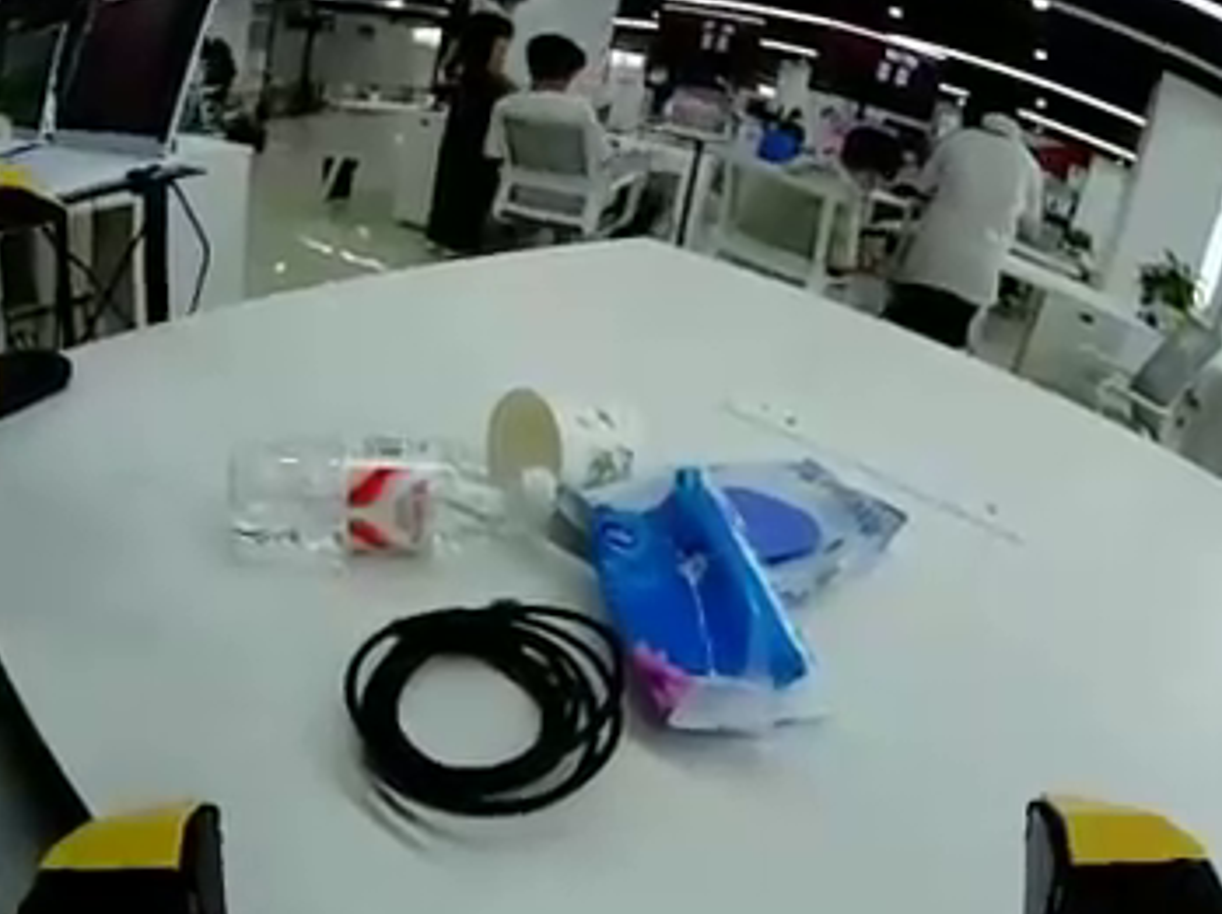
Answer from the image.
Prompt: Which side of the frame, left or right, would you cut away to lose the bottle near (306, 492) while keeping the blue packet near (719, 656)?
Response: left

Prompt: If the photo were rotated 180 degrees, which side of the blue packet near (719, 656) would the bottle near (306, 492) be on, left or right?
Response: right

